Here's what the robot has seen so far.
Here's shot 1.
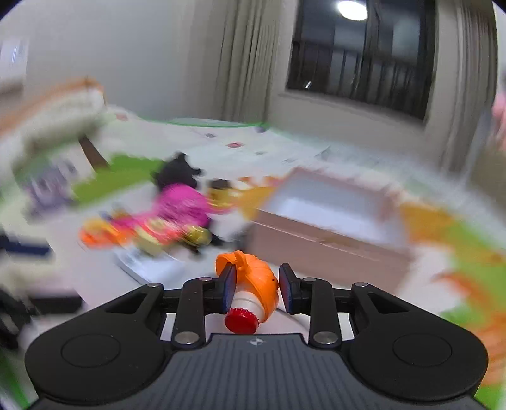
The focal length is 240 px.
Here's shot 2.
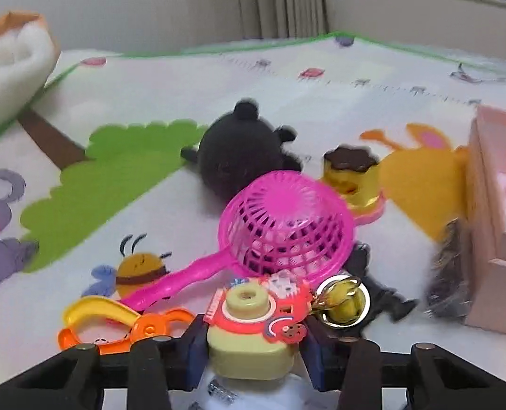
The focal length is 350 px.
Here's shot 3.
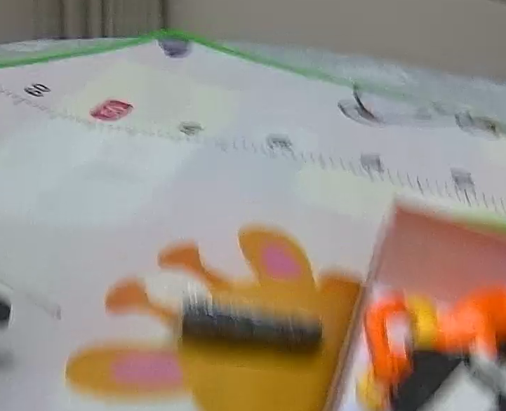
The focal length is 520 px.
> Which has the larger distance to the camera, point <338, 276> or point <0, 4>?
point <0, 4>
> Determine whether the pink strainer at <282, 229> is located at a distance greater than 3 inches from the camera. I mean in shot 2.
Yes
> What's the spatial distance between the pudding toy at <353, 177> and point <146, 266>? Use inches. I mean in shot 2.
6.2
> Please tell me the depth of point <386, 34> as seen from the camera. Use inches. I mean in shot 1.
57.2
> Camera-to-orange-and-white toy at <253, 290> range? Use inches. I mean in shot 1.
4.9
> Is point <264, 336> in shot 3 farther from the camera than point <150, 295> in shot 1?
Yes
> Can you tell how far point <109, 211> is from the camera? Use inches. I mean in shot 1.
13.1
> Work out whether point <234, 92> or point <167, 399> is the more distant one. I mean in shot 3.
point <234, 92>
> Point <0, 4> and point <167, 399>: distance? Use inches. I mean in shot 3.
64.0
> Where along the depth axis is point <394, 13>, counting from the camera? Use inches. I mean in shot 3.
73.0
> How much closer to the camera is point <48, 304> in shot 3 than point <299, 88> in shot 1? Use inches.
64.3
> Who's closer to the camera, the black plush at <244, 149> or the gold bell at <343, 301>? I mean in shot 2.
gold bell
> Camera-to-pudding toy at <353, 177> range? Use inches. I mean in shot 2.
9.2
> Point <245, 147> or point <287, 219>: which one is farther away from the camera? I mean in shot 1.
point <245, 147>
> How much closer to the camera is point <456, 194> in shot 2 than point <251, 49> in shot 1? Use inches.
56.8
